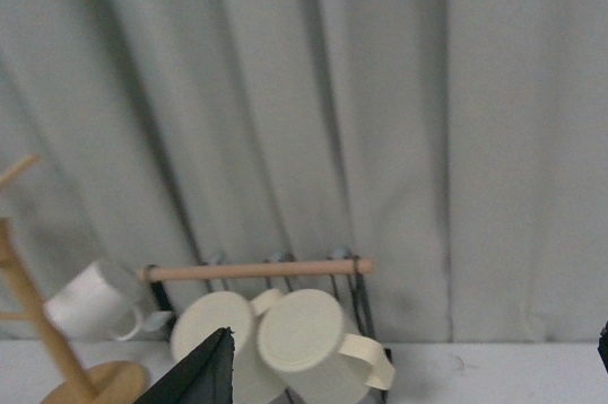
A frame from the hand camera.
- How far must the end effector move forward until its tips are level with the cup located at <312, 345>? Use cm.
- 18.1 cm
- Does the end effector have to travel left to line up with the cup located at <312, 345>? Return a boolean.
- true
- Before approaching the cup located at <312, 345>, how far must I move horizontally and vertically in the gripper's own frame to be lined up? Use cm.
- left: 4.7 cm / down: 18.3 cm
